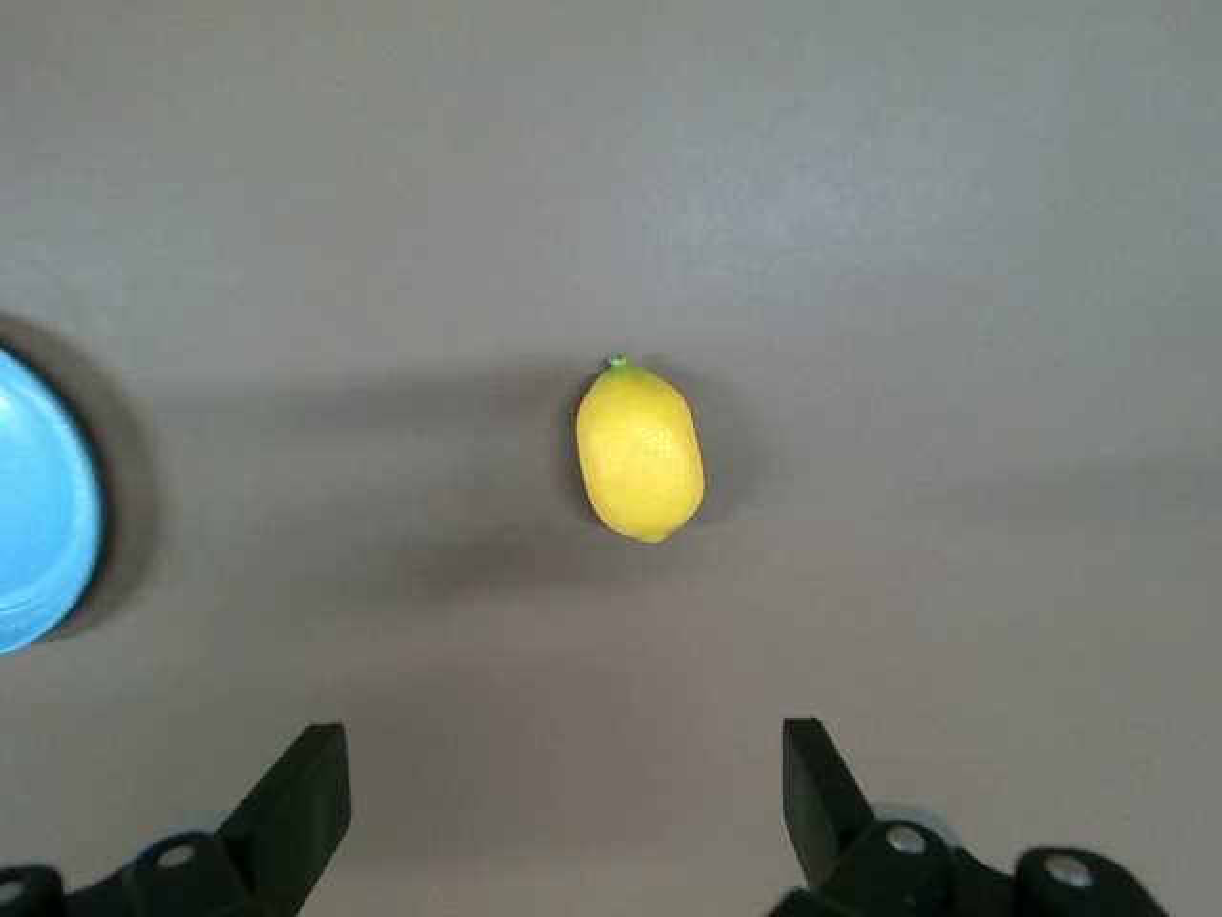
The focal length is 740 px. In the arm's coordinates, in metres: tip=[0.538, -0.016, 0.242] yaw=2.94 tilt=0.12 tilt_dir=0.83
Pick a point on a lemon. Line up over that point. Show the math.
Lemon: at (642, 453)
Going straight down, the gripper lands at: (613, 496)
Error right in the picture ~ 0.014 m
Error up in the picture ~ 0.022 m
Picture right, in the arm's axes = (cos(yaw), sin(yaw)) = (cos(2.94), sin(2.94)) = (-0.980, 0.200)
Picture up, in the arm's axes = (-sin(yaw), cos(yaw)) = (-0.200, -0.980)
Move = error right * picture right + error up * picture up = 0.014 * (-0.980, 0.200) + 0.022 * (-0.200, -0.980) = (-0.018, -0.019) m
Target = tip + move = (0.538, -0.016) + (-0.018, -0.019) = (0.520, -0.035) m
Length of the move = sqrt((-0.018)**2 + (-0.019)**2) = 0.026 m
Lined up to begin with (within 0.02 m)? 0.026 >= 0.02, so no
